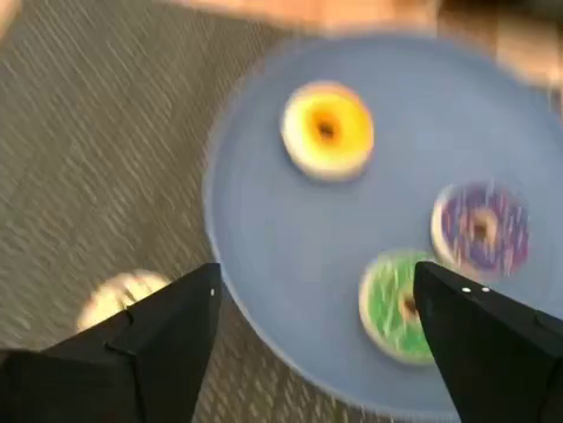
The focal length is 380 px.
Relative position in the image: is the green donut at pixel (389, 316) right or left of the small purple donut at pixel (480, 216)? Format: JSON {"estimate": "left"}
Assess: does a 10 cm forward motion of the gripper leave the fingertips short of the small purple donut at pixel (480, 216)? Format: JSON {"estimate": false}
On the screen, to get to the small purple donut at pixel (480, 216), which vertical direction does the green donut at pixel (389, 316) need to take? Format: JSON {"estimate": "up"}
